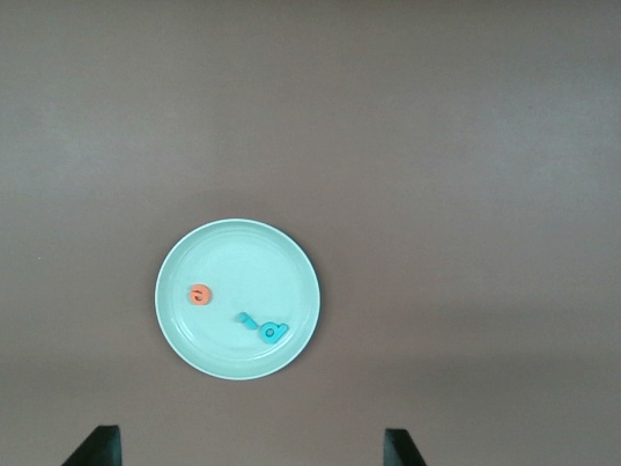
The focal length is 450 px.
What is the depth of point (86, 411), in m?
0.59
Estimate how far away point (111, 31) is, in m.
0.52
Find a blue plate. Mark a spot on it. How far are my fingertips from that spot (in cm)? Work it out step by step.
Where the fingertips would meet: at (256, 438), depth ~ 16.4 cm
Blue plate: at (256, 323), depth ~ 56.3 cm
Ahead = object depth - fingertip depth = 56.3 - 16.4 = 39.9 cm
Right of the fingertips ~ -2.7 cm
Down from the fingertips ~ 0.0 cm
Total distance = sqrt(ahead**2 + right**2 + down**2) = sqrt(39.9**2 + (-2.7)**2 + 0.0**2) = 40.0 cm
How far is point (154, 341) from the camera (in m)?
0.58
